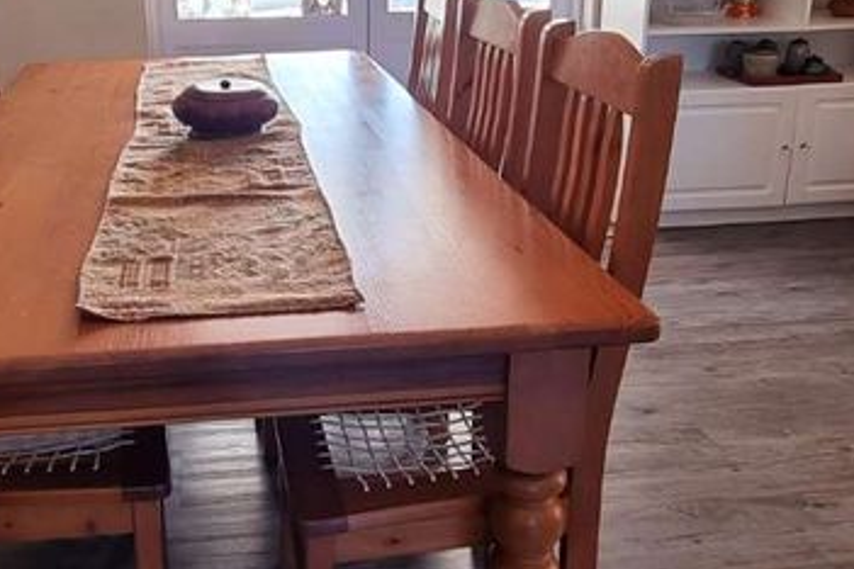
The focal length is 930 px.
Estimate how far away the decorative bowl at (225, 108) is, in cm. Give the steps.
Edge pixels: (175, 119), (277, 97)
Physical size ≈ 19.3 cm
Size in pixels = √((277 − 175)² + (119 − 97)²) = 104 px
Distance = focal length × physical size / size in pixels = 930 × 19.3 / 104 = 172.6 cm
